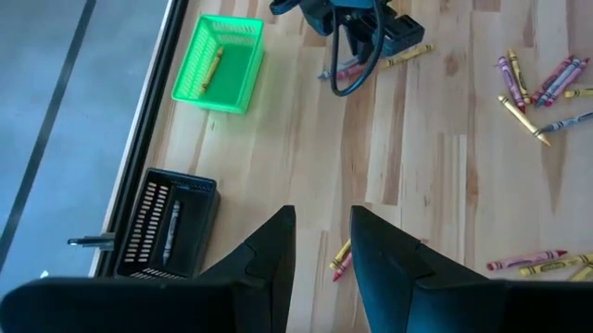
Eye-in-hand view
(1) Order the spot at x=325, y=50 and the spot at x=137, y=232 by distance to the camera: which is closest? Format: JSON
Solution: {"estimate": "spot at x=137, y=232"}
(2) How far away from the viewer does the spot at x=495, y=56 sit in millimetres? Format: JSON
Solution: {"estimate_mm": 445}
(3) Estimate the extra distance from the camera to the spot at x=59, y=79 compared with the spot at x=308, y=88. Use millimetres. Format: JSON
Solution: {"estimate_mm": 1231}
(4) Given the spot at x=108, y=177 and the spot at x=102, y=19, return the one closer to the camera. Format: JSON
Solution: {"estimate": "spot at x=108, y=177"}
